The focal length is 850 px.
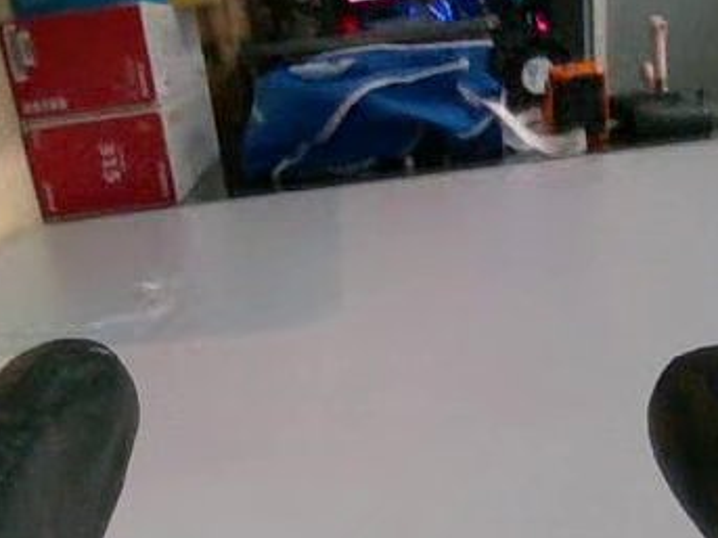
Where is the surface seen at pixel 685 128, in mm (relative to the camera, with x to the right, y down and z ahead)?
(324, -138, 859)

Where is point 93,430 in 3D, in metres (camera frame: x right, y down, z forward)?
(-0.028, 0.017, 0.086)

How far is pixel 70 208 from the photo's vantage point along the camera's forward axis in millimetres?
883

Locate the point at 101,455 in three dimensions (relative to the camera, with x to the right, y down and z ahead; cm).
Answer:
(-2.8, 2.0, 9.0)

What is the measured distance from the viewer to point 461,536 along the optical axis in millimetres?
266

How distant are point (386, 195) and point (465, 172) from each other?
97 millimetres

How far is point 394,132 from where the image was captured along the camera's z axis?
0.90 meters

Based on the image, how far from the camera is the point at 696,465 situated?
0.313 feet

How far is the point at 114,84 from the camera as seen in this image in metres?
0.86

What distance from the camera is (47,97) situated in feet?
2.82

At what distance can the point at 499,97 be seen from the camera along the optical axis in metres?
0.98

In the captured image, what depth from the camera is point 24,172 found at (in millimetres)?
859

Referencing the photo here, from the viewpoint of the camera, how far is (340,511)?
0.29 meters

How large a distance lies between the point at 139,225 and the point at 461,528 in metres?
0.58

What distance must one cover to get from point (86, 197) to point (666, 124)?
23.45 inches

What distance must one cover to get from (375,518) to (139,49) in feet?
2.24
